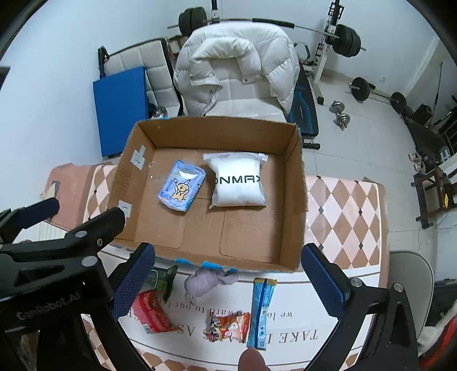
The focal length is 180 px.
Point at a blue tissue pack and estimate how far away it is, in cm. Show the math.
Location: (182, 185)
Opposite edges: (170, 208), (193, 164)
Size in pixels = √((193 − 170)² + (208 − 164)²) = 50 px
Real size ≈ 9.6 cm
Distance from the camera = focal length × real size ÷ size in pixels = 180 × 9.6 ÷ 50 = 34.6 cm
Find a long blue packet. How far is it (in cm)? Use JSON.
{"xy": [261, 311], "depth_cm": 27.5}
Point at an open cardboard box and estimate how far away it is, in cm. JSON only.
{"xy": [294, 200], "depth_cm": 27.9}
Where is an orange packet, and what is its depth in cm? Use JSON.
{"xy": [228, 325], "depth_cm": 27.0}
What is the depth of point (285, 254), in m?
0.279
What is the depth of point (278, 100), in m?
0.758
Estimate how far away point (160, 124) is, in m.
0.315
